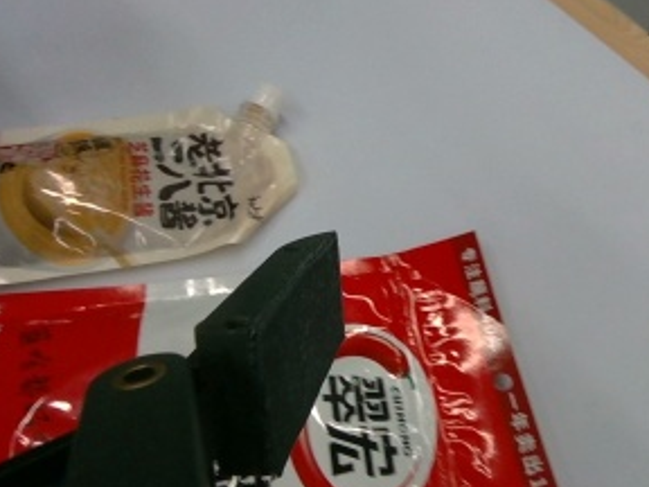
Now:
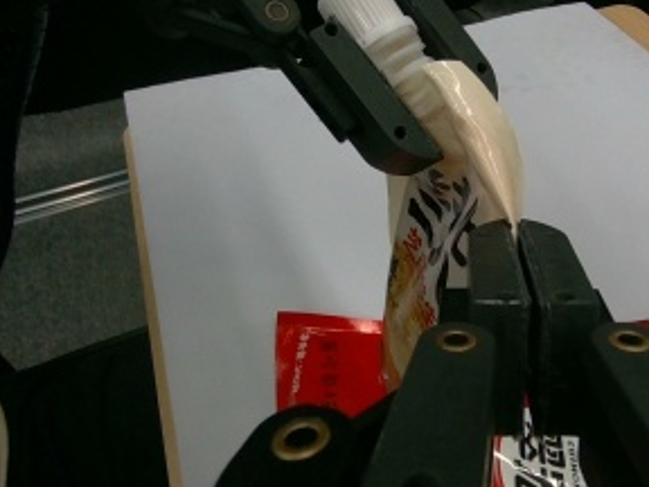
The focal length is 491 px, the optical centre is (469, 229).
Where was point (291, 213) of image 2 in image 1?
out of view
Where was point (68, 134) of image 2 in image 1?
out of view
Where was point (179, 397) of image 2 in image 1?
out of view
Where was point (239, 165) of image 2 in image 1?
out of view
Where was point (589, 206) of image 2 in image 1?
[401, 108]
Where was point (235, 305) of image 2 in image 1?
out of view
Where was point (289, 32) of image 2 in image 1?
moved
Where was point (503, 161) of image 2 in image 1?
moved
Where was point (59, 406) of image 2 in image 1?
out of view
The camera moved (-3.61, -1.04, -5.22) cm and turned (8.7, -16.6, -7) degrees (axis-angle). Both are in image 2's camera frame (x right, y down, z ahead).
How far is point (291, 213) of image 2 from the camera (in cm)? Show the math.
Match in image 1: out of view, so can't triangulate
Estimated depth ≈ 35.8 cm
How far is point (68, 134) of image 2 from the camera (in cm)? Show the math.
Match in image 1: out of view, so can't triangulate
Estimated depth ≈ 133.5 cm
